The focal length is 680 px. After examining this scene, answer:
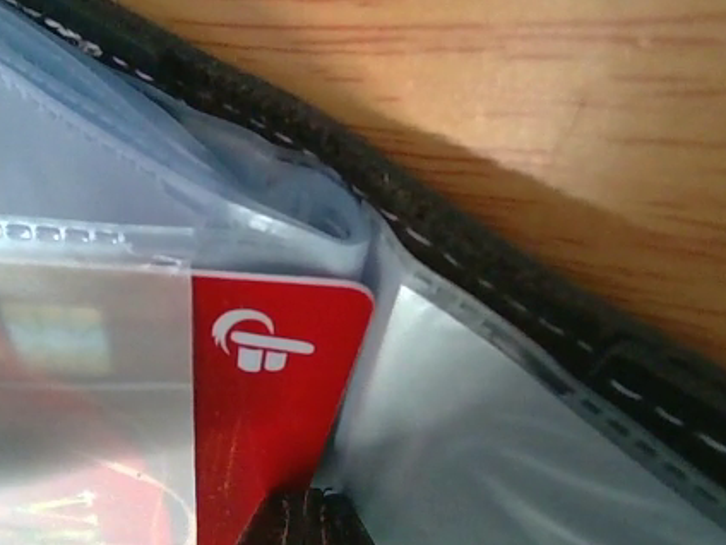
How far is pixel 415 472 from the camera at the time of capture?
69 millimetres

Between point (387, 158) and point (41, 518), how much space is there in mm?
73

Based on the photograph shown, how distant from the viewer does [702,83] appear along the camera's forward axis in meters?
0.04

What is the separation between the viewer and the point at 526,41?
43mm

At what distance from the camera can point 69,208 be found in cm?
6.7

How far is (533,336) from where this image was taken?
0.05 meters

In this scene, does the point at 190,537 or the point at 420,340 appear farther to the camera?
the point at 190,537

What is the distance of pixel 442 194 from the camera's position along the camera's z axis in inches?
2.12

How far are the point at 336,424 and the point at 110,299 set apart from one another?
3.0 centimetres

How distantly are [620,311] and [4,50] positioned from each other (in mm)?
59

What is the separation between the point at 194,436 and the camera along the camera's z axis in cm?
7.5

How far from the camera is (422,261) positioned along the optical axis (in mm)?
54

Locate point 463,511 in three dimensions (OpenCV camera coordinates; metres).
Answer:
(0.010, 0.024, 0.067)

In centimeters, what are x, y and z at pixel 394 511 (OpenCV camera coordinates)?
(0.4, 2.7, 7.6)

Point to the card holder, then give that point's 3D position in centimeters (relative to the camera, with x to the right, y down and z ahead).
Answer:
[529,312], at (1.2, 0.3, 5.1)

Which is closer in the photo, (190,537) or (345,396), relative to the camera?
(345,396)
